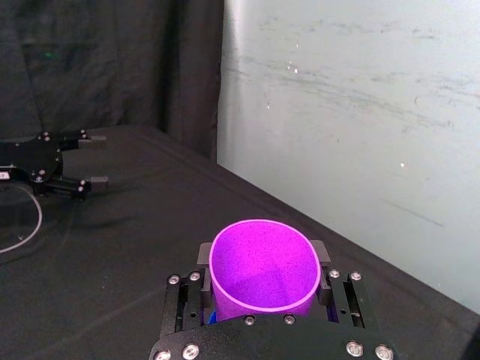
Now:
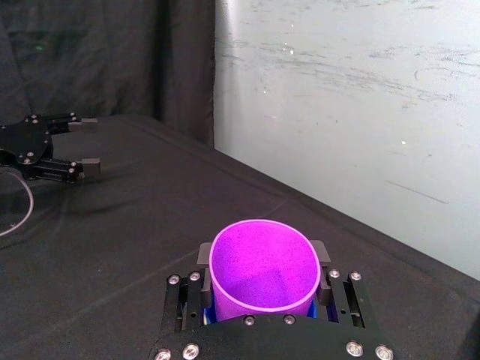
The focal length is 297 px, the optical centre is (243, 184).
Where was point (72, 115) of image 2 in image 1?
[82, 132]
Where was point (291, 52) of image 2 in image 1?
[295, 70]
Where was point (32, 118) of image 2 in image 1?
[44, 135]
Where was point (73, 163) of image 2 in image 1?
[82, 182]
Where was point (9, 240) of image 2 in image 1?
[17, 252]
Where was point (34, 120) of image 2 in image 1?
[47, 137]
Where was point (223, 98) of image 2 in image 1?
[227, 111]
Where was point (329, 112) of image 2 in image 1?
[331, 130]
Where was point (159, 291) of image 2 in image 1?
[161, 309]
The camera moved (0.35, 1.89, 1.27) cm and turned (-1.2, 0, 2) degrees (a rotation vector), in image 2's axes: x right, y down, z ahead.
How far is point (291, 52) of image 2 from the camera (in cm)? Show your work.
Same point in image 1: (295, 70)
Lens distortion: small
With the camera's turn undone = (295, 70) rotated by (1.2, 0, -2) degrees = (291, 61)
Disparity in y = 61 - 52 = 9 px, too small to triangulate
Depth ≈ 72.7 cm
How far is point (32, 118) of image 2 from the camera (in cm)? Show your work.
Same point in image 1: (44, 135)
Lens distortion: small
With the camera's turn undone = (44, 135) rotated by (1.2, 0, -2) degrees = (42, 136)
Disparity in y = 136 - 118 = 18 px
Pixels from centre = 136 - 184 = -48 px
Depth = (focal length · move down - pixels from centre · move ahead) / disparity = (297 · 1.89 - (-48) · 1.27) / 18 = (561.33 - (-60.96)) / 18 = 622.29 / 18 = 34.6 cm
